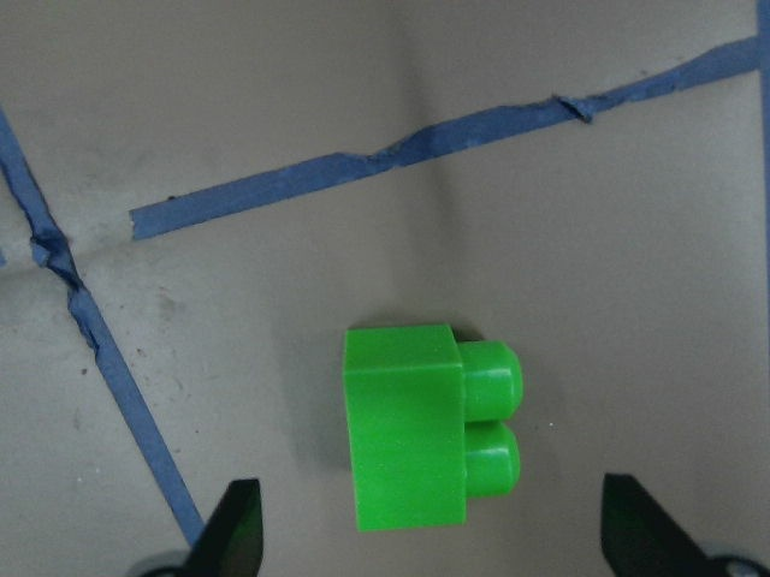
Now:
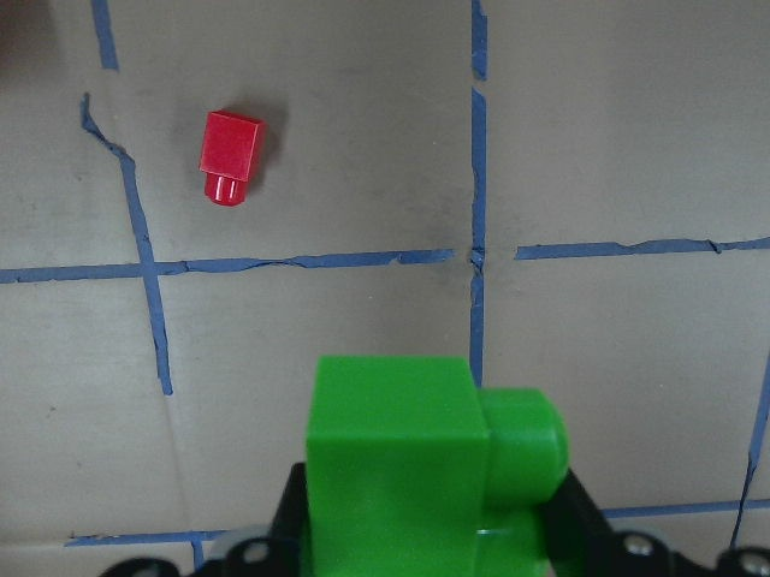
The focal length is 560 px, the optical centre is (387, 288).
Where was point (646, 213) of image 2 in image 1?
[385, 66]
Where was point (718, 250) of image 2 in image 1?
[586, 115]
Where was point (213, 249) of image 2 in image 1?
out of view
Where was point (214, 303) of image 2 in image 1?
out of view
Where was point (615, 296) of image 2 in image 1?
[385, 269]
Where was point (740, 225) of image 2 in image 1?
[622, 42]
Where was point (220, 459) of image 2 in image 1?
out of view
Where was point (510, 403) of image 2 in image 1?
moved
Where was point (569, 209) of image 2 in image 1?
[204, 101]
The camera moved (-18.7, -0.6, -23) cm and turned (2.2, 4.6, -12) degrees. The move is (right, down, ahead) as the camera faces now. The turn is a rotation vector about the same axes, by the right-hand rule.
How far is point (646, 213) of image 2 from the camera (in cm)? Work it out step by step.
Same point in image 1: (385, 66)
Lens distortion: small
Without the rotation = (385, 66) rotated by (-2.2, -4.6, 12) degrees = (384, 90)
Shift in x = 384 - 646 = -262 px
Pixels from centre = 384 - 387 = -3 px
Depth = (focal length * move right - pixels from centre * move ahead) / shift = (560 * (-18.7) - (-3) * (-23)) / (-262) = (-10472 - 69) / (-262) = -10541 / (-262) = 40.2 cm
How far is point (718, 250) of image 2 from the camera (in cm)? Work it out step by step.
Same point in image 1: (586, 115)
Lens distortion: small
Without the rotation = (586, 115) rotated by (-2.2, -4.6, 12) degrees = (563, 181)
Shift in x = 563 - 718 = -155 px
Pixels from centre = 563 - 387 = 176 px
Depth = (focal length * move right - pixels from centre * move ahead) / shift = (560 * (-18.7) - 176 * (-23)) / (-155) = (-10472 - (-4048)) / (-155) = -6424 / (-155) = 41.4 cm
